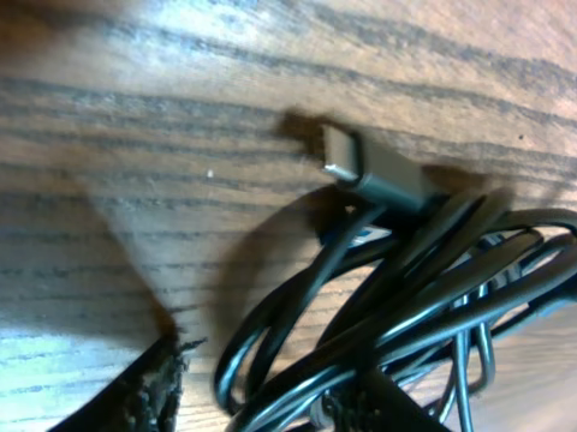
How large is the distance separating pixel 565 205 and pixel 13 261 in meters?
0.170

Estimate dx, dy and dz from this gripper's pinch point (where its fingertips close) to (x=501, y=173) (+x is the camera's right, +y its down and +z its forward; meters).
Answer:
(0.069, -0.046, 0.021)

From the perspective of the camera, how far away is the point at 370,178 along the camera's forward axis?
7.6 centimetres

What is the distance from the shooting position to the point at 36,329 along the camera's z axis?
0.074 meters

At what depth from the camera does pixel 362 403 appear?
0.067 meters

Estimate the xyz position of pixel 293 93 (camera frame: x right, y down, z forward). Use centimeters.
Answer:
(0.1, -2.2, 6.9)

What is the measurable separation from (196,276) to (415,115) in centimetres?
5.9

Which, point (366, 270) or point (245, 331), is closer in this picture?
point (245, 331)

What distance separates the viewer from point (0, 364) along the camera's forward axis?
75 millimetres

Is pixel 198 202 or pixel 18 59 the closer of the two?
pixel 18 59

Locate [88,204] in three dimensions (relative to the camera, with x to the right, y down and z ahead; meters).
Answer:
(-0.034, -0.002, 0.064)

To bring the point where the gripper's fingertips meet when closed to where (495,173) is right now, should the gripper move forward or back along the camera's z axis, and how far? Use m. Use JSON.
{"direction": "forward", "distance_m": 0.019}

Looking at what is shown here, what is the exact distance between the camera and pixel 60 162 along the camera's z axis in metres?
0.058

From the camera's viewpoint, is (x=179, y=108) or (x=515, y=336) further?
(x=515, y=336)

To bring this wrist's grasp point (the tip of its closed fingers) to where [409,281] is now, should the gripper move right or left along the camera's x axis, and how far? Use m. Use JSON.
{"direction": "right", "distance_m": 0.033}

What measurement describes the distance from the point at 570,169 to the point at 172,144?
0.129 metres

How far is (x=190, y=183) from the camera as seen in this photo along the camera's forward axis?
7.0cm

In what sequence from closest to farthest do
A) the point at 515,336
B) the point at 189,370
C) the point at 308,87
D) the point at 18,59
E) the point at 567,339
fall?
1. the point at 18,59
2. the point at 308,87
3. the point at 189,370
4. the point at 515,336
5. the point at 567,339

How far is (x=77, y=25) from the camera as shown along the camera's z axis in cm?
4.9

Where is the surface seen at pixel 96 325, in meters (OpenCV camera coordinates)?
(-0.041, 0.024, 0.080)

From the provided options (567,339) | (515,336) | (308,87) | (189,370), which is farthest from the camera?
(567,339)

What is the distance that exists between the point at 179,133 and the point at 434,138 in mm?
60

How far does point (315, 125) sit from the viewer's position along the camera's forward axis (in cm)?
7.6

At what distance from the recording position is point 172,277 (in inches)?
3.23

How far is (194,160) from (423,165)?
5.7cm

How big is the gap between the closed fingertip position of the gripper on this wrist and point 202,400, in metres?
0.036

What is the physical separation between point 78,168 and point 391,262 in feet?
0.209
